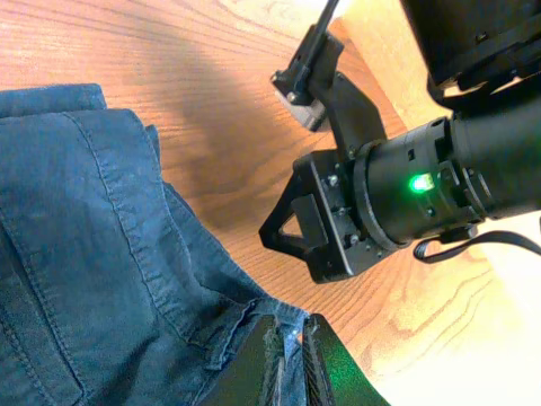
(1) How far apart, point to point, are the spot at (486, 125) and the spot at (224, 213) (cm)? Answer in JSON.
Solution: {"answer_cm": 23.0}
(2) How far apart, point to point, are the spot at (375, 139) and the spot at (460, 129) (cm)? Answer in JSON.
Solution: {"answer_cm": 6.9}
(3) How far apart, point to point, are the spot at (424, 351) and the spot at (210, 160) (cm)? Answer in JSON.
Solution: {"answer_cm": 32.9}
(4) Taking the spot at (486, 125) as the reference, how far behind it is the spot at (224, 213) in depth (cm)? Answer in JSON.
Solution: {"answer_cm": 18.7}
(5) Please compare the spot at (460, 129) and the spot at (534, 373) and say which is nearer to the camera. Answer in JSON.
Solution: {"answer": "spot at (460, 129)"}
